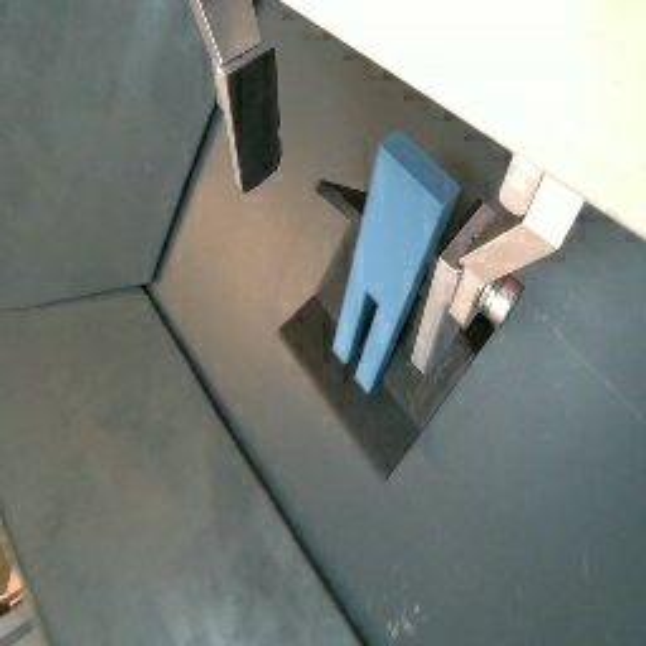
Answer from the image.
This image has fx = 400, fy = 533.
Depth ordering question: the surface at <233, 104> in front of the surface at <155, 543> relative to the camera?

Yes.

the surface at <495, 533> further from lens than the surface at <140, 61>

No.

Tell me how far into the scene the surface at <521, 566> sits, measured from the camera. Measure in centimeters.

27.3 cm.

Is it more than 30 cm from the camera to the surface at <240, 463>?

Yes.

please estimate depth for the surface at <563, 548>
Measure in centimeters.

25.8 cm.

